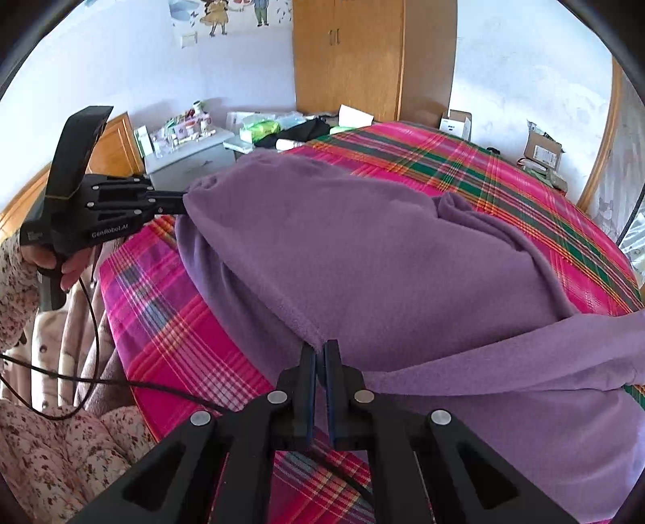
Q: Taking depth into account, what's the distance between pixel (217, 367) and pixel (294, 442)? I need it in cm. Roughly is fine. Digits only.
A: 10
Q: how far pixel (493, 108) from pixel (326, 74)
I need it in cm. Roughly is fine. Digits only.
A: 97
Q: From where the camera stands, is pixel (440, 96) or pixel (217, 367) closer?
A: pixel (217, 367)
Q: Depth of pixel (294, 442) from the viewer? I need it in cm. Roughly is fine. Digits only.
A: 6
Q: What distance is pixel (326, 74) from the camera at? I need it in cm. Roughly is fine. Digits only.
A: 102
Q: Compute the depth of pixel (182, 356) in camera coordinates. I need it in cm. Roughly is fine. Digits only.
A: 15
